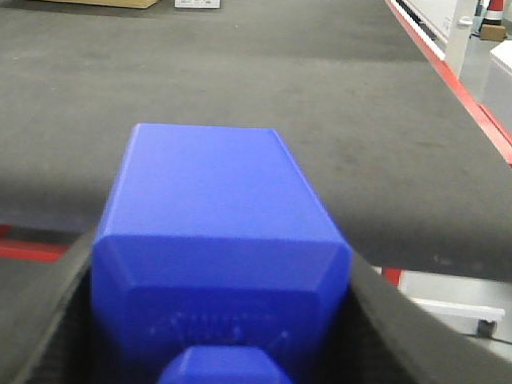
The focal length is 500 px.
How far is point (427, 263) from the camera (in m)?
0.596
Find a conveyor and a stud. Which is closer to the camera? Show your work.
Conveyor: pixel (194, 94), depth ≈ 90.1 cm
Stud: pixel (228, 372), depth ≈ 7.6 cm
Comparison: 7.6 < 90.1
Closer to the camera: stud
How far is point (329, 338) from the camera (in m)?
0.095
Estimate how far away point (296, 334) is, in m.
0.091
